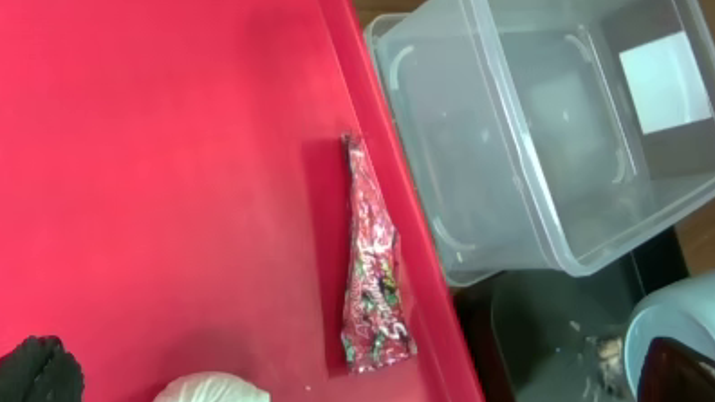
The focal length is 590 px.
Q1. Quick one: depth of the spot at pixel [148, 8]? A rough figure will do.
A1. About 29 centimetres.

Q2. Depth reading at the spot at pixel [31, 352]? A rough figure will do.
A2. Looks like 9 centimetres.

Q3. Tell me the distance between the camera and the spot at pixel [356, 13]. A rough figure will do.
A3. That's 38 centimetres.

Q4. Measure the spot at pixel [537, 107] to the spot at pixel [31, 352], straight line. A rough figure will do.
A4. The distance is about 45 centimetres.

Q5. How much is the distance from the spot at pixel [148, 8] to the spot at pixel [356, 13]? A rough figure will do.
A5. It comes to 14 centimetres.

Q6. Compute the depth of the spot at pixel [555, 350] in camera coordinates. A rough figure will do.
A6. I'd say 44 centimetres.

